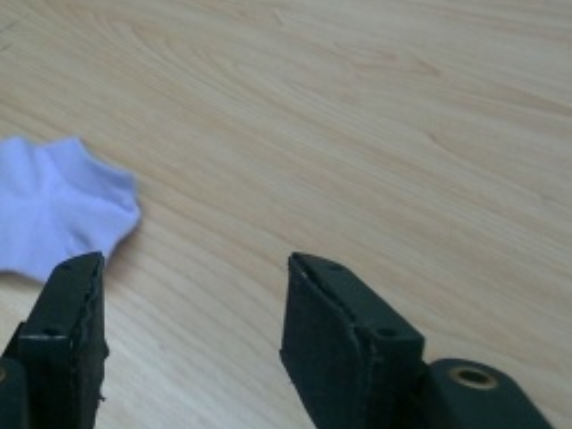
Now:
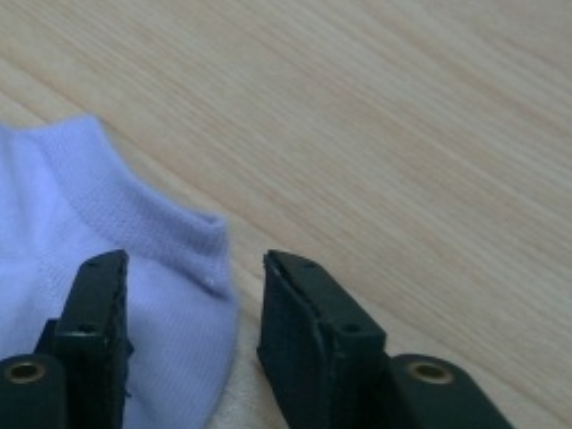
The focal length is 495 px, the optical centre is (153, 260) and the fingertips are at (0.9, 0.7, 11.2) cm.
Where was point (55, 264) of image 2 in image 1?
[53, 200]
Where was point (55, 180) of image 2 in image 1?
[55, 166]
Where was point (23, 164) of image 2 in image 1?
[39, 160]
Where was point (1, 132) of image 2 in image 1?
[28, 146]
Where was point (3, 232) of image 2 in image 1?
[27, 187]
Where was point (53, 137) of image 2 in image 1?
[55, 148]
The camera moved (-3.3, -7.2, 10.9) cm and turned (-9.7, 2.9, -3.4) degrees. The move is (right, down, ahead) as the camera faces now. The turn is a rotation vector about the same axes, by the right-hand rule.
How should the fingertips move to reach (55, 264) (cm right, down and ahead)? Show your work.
Match in image 1: (53, 200)
Lens distortion: small
With the camera's turn undone = (53, 200) rotated by (9.7, -2.9, 3.4) degrees = (29, 104)
Shift in y = 104 − 264 = -160 px
Pixels from centre = 104 − 260 = -156 px
Depth = (focal length × move down − pixels from centre × move ahead) / shift = (495 × (-7.2) − (-156) × 10.9) / (-160) = (-3564 − (-1700.4)) / (-160) = -1863.6 / (-160) = 11.6 cm
Right of the camera = (x − centre x) × depth / focal length = (55 − 153) × 11.6 / 495 = -2.3 cm
Down from the camera = (y − centre y) × depth / focal length = (264 − 260) × 11.6 / 495 = 0.1 cm
Offset = (right, down, depth) − fingertips = (-2.3, 0.1, 11.6) − (0.9, 0.7, 11.2) = (-3.2, -0.6, 0.4) cm
If I closed now, would that point be between the fingertips? maybe
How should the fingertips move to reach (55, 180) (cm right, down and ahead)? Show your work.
Match in image 1: (55, 166)
Lens distortion: small
With the camera's turn undone = (55, 166) rotated by (9.7, -2.9, 3.4) degrees = (32, 67)
Shift in y = 67 − 180 = -113 px
Pixels from centre = 67 − 260 = -193 px
Depth = (focal length × move down − pixels from centre × move ahead) / shift = (495 × (-7.2) − (-193) × 10.9) / (-113) = (-3564 − (-2103.7)) / (-113) = -1460.3 / (-113) = 12.9 cm
Right of the camera = (x − centre x) × depth / focal length = (55 − 153) × 12.9 / 495 = -2.6 cm
Down from the camera = (y − centre y) × depth / focal length = (180 − 260) × 12.9 / 495 = -2.1 cm
Offset = (right, down, depth) − fingertips = (-2.6, -2.1, 12.9) − (0.9, 0.7, 11.2) = (-3.5, -2.8, 1.7) cm
If I closed now, would that point be between the fingertips? no
